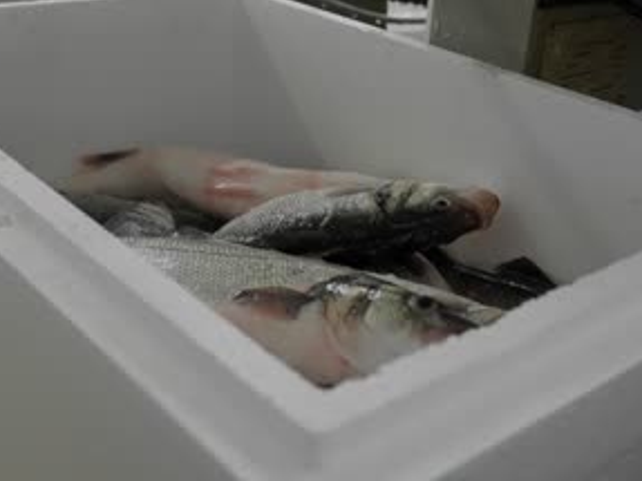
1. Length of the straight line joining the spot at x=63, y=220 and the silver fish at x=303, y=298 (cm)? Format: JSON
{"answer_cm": 18.4}
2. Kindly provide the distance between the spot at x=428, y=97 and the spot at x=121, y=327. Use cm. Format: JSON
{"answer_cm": 55.0}
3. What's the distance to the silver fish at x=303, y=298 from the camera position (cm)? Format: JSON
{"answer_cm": 94.6}
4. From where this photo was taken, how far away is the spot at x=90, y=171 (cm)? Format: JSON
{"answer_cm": 137.0}
